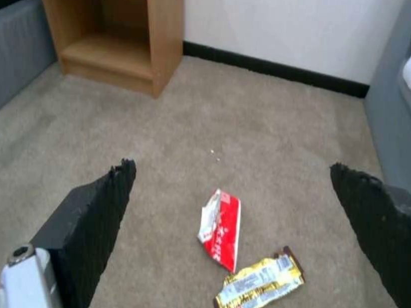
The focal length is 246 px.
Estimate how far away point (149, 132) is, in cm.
79.9
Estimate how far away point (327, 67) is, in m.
1.034
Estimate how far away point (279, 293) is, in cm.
52.1
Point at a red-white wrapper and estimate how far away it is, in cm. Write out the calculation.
Location: (220, 229)
Edges: (200, 228), (239, 232)
Size in the image = sqrt((239 - 200)^2 + (232 - 228)^2) = 39 px
Physical size ≈ 9.4 cm
Depth = focal length * physical size / size in the image = 246 * 9.4 / 39 = 59.3 cm
